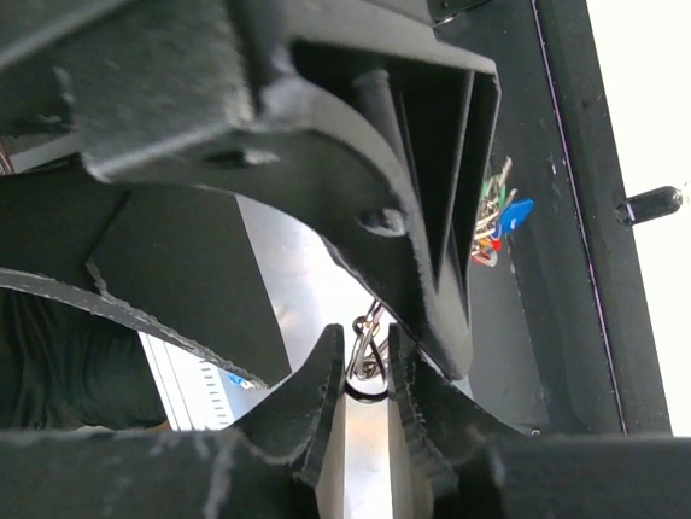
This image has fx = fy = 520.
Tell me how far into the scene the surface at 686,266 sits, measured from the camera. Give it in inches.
~15.2in
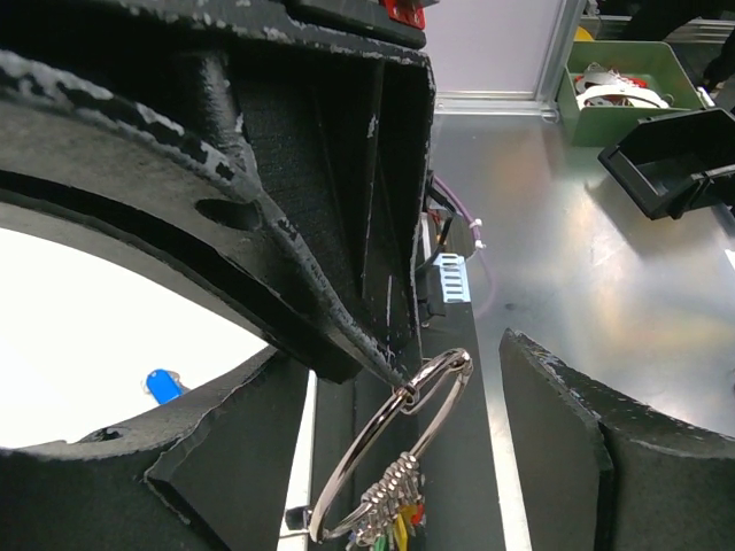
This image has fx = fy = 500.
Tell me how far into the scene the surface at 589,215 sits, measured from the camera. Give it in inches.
~24.6in
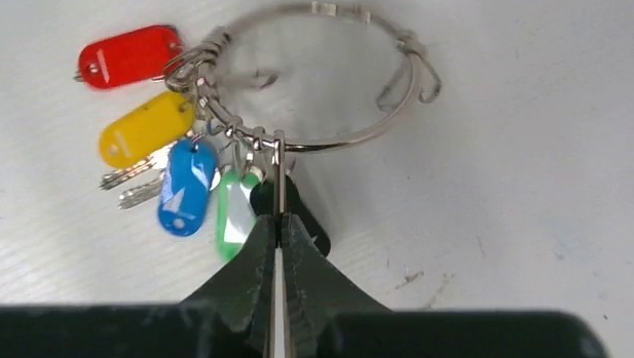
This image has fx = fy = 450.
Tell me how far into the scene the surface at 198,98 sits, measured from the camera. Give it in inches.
~7.6in
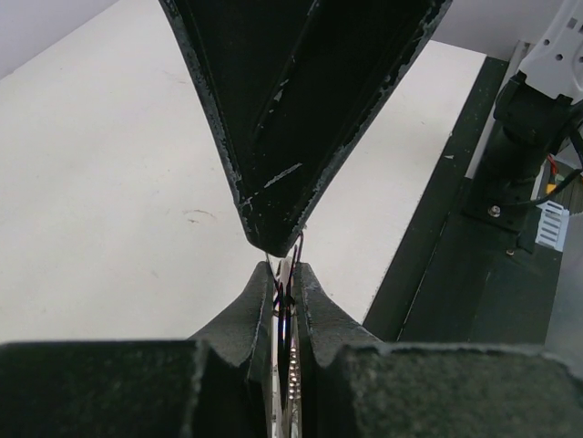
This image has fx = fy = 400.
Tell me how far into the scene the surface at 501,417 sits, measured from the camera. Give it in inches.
~1.2in
